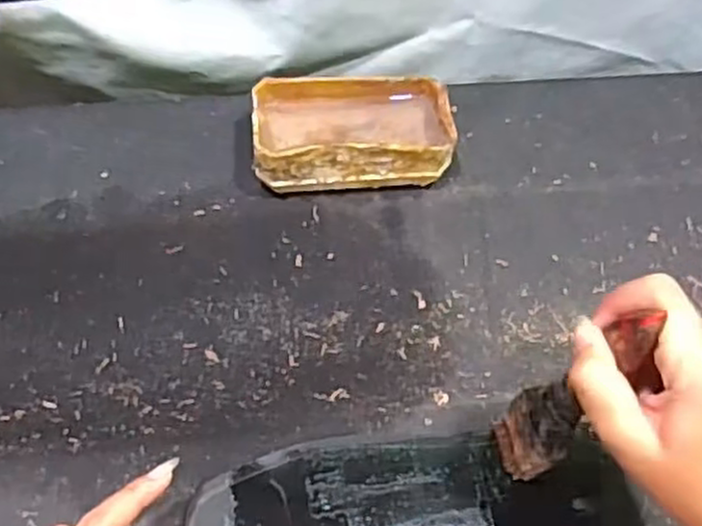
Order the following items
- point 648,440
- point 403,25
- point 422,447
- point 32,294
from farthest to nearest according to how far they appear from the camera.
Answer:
point 403,25
point 32,294
point 422,447
point 648,440

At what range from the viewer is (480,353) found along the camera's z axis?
1.545 feet

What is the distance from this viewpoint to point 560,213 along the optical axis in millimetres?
507

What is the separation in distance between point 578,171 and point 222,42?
14.35 inches

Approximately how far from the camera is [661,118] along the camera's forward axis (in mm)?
550

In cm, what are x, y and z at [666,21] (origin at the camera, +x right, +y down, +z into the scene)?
(32.9, -25.1, 78.7)

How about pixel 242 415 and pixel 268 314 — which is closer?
pixel 242 415

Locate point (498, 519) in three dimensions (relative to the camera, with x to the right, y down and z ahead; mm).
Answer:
(77, 134, 396)

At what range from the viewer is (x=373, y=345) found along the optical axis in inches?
18.66

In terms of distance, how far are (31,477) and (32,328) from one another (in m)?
0.11

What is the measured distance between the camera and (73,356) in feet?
1.53

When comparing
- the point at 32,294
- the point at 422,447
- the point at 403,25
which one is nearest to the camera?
the point at 422,447

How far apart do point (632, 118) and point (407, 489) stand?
1.052 feet

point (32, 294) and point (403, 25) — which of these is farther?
point (403, 25)

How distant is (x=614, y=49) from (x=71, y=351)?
640 millimetres

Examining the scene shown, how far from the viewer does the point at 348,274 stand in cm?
49.3

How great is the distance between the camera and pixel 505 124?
533 mm

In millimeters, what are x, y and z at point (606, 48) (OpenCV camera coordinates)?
(276, -231, 817)

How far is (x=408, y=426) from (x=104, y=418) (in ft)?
0.56

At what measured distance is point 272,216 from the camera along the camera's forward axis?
0.49 m

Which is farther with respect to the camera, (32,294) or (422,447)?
(32,294)

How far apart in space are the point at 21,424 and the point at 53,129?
0.659 ft

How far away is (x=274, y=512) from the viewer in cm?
38.9
